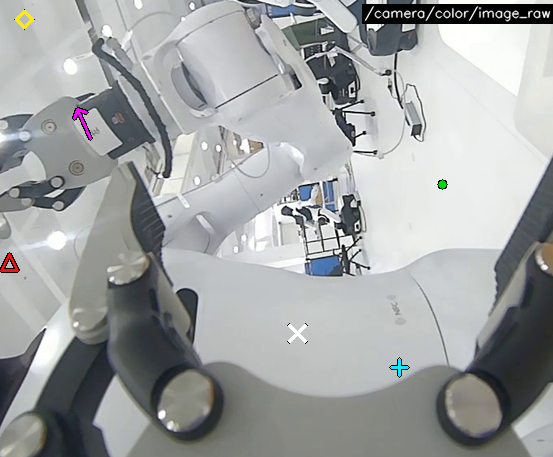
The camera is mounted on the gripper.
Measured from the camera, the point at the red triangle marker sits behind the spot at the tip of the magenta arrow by 145.3 in.
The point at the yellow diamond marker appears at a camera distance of 154.8 in.
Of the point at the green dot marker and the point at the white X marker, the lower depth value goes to the point at the white X marker.
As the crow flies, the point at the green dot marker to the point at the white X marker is 82.8 in.
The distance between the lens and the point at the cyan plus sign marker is 16.6 in.
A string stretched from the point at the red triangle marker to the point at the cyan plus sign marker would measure 175.6 in.
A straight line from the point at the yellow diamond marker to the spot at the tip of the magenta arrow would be 192.0 in long.
